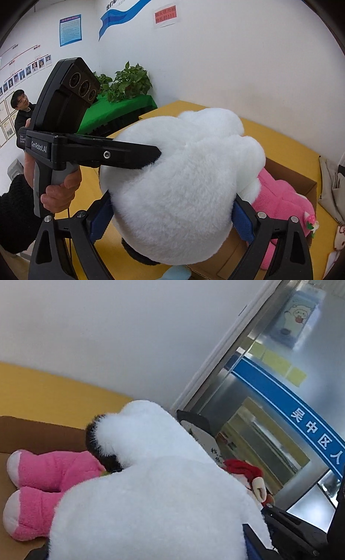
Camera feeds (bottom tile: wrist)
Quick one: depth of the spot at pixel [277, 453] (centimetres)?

85 centimeters

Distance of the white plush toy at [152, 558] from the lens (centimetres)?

7 centimeters

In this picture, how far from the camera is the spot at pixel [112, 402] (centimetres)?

78 centimeters

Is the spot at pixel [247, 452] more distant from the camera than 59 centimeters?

Yes

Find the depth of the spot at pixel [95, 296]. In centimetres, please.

61 centimeters

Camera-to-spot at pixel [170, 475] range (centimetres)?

10 centimeters

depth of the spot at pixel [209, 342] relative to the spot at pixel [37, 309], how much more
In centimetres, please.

41 centimeters

